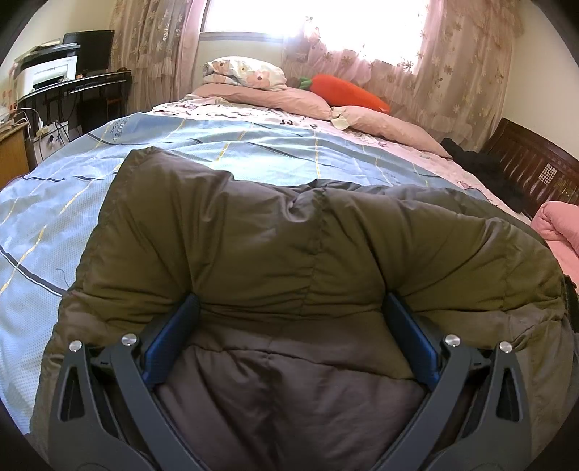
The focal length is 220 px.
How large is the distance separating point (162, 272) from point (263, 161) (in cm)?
27.1

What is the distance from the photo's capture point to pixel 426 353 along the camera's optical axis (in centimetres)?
6.1

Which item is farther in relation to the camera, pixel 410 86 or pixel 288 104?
pixel 410 86

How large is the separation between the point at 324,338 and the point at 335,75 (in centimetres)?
136.5

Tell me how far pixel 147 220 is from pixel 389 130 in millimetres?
1007

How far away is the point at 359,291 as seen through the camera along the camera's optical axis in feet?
0.320

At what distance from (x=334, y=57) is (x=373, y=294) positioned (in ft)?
4.451

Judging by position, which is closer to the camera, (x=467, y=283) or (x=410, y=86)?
(x=467, y=283)

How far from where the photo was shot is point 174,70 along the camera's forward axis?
0.946 m

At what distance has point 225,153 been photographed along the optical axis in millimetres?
329

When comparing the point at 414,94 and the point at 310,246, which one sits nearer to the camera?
the point at 310,246

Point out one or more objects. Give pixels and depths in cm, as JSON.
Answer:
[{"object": "bed", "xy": [217, 145], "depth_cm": 33.9}]

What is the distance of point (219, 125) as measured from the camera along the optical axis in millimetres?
441

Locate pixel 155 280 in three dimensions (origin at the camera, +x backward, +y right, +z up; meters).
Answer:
(-0.089, -0.063, -0.023)

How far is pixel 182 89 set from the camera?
106.6 cm

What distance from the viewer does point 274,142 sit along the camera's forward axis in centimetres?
40.9

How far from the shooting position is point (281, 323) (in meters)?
0.097

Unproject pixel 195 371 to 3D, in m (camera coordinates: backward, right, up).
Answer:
(-0.072, -0.039, -0.058)
